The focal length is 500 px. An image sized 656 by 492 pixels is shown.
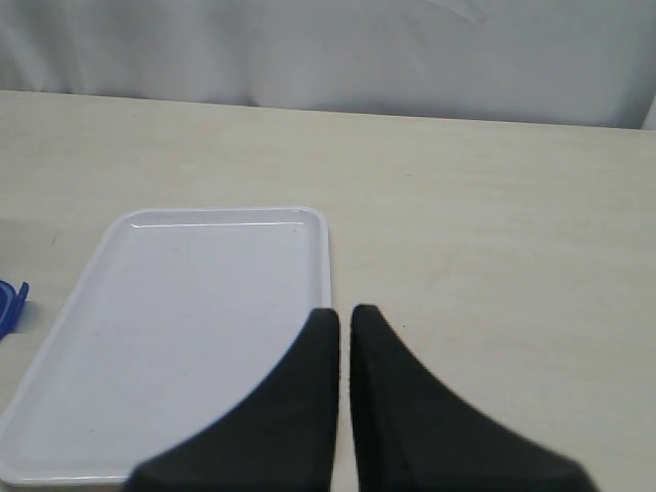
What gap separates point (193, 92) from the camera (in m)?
0.758

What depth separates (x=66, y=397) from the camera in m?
0.329

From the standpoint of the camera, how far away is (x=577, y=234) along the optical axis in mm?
472

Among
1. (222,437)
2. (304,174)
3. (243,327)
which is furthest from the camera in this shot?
(304,174)

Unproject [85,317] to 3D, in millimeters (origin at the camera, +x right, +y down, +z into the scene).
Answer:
(-183, 70, 386)

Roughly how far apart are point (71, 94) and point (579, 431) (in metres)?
0.793

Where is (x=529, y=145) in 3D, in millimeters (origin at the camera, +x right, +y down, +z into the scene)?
(250, -100, 628)

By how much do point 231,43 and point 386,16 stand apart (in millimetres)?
217

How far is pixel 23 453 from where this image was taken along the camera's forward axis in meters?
0.297

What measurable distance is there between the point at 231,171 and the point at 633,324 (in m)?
0.414

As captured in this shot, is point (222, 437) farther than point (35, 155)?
No

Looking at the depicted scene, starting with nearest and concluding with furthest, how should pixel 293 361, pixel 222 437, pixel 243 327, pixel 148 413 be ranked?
pixel 222 437
pixel 293 361
pixel 148 413
pixel 243 327

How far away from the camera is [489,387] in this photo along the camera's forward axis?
1.092 feet

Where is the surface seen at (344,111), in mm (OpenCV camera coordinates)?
(27, -168, 741)

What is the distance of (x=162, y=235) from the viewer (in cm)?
47.4

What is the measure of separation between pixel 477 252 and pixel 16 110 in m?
0.670

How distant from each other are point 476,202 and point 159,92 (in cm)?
50.6

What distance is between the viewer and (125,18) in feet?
2.326

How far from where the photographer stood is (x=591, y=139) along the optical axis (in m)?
0.641

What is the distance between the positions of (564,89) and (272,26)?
397 mm

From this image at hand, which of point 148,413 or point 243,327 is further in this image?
point 243,327

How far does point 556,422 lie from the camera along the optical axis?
1.022 ft

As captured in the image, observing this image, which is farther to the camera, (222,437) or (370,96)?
(370,96)
